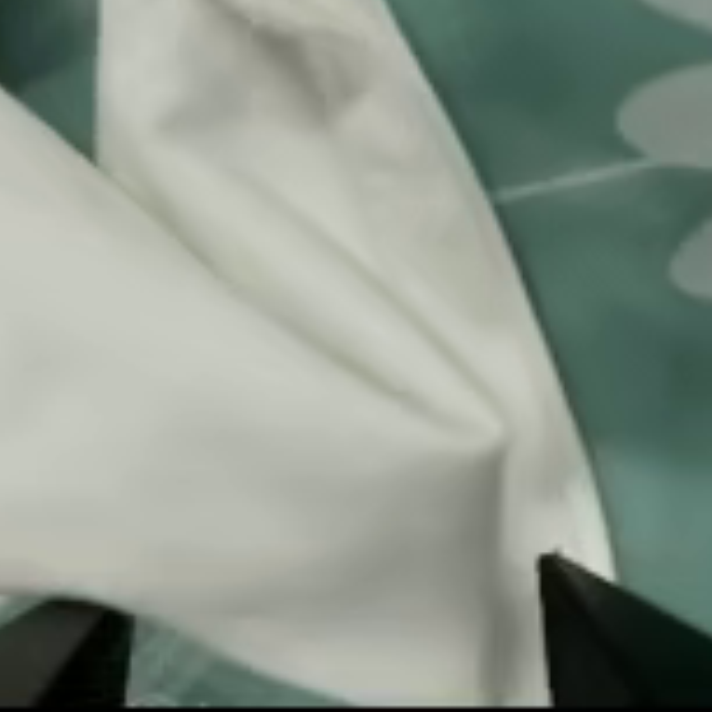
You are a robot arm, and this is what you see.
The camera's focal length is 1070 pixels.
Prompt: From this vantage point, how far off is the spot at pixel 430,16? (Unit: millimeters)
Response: Roughly 154 millimeters.

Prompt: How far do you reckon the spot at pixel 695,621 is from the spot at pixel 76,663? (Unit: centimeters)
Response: Roughly 9.9 centimeters.

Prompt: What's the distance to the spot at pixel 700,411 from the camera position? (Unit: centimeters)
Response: Roughly 16.1 centimeters.

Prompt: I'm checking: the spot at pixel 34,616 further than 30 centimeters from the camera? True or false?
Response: False.

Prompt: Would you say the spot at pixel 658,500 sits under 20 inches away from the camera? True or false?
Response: True.

